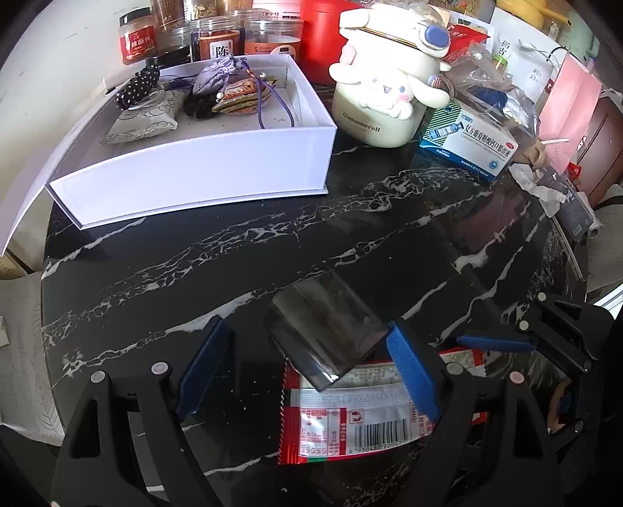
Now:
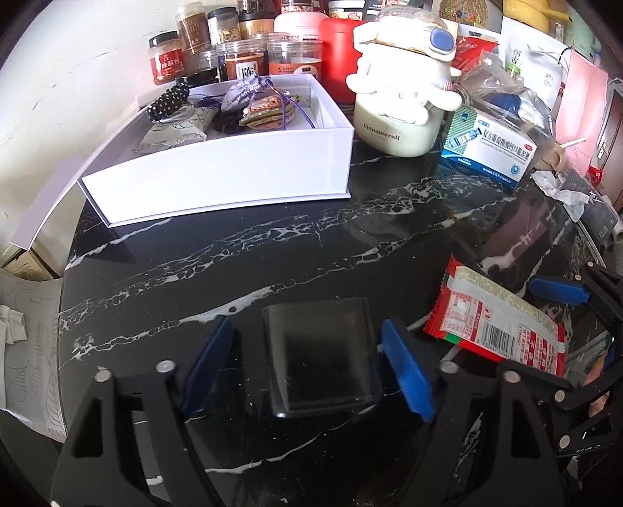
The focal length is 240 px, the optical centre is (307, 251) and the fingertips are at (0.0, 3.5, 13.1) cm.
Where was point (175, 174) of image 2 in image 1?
[146, 174]
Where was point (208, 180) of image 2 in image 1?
[181, 179]
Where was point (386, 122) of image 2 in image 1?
[368, 114]
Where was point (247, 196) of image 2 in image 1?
[223, 194]
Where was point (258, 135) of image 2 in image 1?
[237, 134]
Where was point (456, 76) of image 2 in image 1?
[444, 70]
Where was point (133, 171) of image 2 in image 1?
[104, 174]
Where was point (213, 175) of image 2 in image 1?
[187, 174]
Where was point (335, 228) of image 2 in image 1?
[313, 228]
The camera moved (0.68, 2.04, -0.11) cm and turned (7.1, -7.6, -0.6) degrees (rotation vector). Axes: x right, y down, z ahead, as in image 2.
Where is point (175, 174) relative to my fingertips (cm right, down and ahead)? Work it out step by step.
Match in image 1: (146, 174)
Lens distortion: too large to triangulate
Depth by eye ≈ 14.7 cm
Right of the camera ≈ -9.5 cm
Down from the camera ≈ -5.5 cm
Offset = (right, down, depth) − fingertips = (-9.5, -5.5, 14.7) − (0.0, 3.5, 13.1) = (-9.5, -9.0, 1.6) cm
Between the fingers? no
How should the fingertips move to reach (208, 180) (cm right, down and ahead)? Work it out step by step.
Match in image 1: (181, 179)
Lens distortion: large, but it has little effect on this depth
With the camera's turn undone = (181, 179) rotated by (-7.1, 7.6, 0.6) degrees = (223, 212)
Disparity in y = 212 − 180 = 32 px
Pixels from centre = 212 − 251 = -39 px
Depth = (focal length × move down − pixels from centre × move ahead) ÷ disparity = (240 × 2.04 − (-39) × (-0.11)) ÷ 32 = (489.6 − 4.29) ÷ 32 = 485.31 ÷ 32 = 15.2 cm
Right of the camera ≈ -7.0 cm
Down from the camera ≈ -4.9 cm
Offset = (right, down, depth) − fingertips = (-7.0, -4.9, 15.2) − (0.0, 3.5, 13.1) = (-7.0, -8.4, 2.1) cm
Between the fingers? no
